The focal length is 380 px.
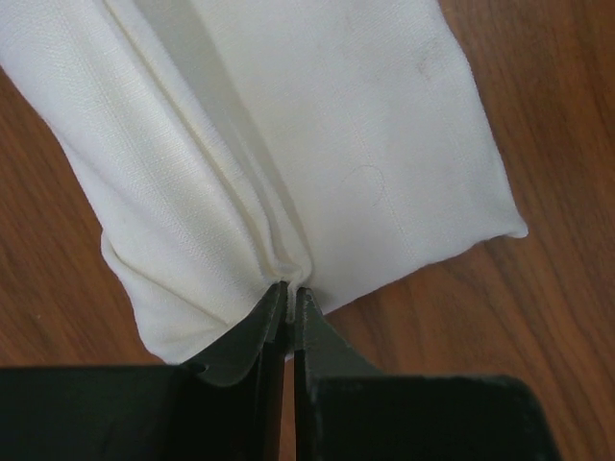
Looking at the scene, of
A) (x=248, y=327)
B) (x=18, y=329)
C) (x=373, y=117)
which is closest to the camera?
(x=248, y=327)

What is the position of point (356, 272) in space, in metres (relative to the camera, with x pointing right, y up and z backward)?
(0.017, -0.016, -0.155)

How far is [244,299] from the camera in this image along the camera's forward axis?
148 millimetres

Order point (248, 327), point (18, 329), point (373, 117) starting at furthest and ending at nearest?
point (18, 329)
point (373, 117)
point (248, 327)

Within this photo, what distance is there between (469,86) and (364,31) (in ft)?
0.139

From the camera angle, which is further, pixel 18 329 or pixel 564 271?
pixel 18 329

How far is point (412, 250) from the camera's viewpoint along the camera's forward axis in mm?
147

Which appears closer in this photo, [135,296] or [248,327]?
[248,327]

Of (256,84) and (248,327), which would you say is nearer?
(248,327)

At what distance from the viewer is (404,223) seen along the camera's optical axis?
145mm

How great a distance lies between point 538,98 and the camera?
0.140 m

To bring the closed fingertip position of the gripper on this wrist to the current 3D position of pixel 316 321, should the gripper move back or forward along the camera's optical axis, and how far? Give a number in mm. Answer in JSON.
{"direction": "back", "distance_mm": 44}

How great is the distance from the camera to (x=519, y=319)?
0.165m

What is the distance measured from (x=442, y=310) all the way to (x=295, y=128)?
0.102 m

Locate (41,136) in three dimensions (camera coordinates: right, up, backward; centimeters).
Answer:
(-12.3, 4.4, -16.7)

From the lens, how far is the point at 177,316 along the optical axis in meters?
0.154

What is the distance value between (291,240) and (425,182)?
5.6 cm

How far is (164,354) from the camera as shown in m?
0.162

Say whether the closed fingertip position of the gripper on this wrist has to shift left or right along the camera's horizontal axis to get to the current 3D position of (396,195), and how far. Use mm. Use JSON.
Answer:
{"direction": "right", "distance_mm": 40}

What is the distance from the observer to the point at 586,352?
165 mm

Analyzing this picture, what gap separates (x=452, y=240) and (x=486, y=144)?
3.7 cm

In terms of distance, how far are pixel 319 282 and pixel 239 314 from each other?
1.37 inches

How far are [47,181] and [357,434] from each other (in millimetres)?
196

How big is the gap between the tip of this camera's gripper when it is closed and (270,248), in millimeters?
21

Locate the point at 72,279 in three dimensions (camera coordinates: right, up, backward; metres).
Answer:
(-0.122, -0.023, -0.187)

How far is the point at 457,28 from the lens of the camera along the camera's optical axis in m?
0.136

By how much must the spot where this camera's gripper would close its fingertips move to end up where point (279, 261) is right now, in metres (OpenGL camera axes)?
(-0.006, 0.013, -0.001)
